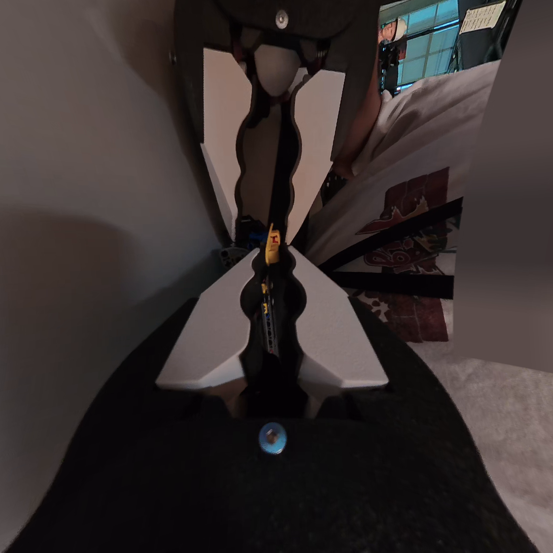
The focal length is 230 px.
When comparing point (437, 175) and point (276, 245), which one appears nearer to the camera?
point (276, 245)

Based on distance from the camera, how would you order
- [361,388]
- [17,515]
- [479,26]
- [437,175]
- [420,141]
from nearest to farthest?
[361,388], [17,515], [437,175], [420,141], [479,26]

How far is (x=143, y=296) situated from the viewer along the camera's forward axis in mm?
129

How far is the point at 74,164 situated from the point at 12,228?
3.5 cm

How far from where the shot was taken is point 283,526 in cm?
3.9

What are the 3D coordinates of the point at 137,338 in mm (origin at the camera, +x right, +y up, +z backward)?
(-76, -34, -127)

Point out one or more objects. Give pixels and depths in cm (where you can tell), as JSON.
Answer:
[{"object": "white printed shirt", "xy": [405, 242], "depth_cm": 19.2}, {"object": "forearm", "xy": [356, 131]}, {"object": "window", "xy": [431, 45]}]

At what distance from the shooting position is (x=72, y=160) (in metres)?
0.097

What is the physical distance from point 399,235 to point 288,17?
0.158 metres

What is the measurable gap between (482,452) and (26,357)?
21.7cm

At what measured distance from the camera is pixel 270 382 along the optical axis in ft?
0.417

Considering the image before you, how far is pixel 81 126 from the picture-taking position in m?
0.100

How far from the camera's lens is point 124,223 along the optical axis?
11.8 cm

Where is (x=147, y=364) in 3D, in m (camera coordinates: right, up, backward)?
(-0.038, -0.026, -0.069)

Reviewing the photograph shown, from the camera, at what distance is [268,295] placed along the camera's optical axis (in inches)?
4.89

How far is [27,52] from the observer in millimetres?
84

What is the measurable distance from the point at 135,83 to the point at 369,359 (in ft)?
0.557

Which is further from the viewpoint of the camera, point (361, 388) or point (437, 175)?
point (437, 175)
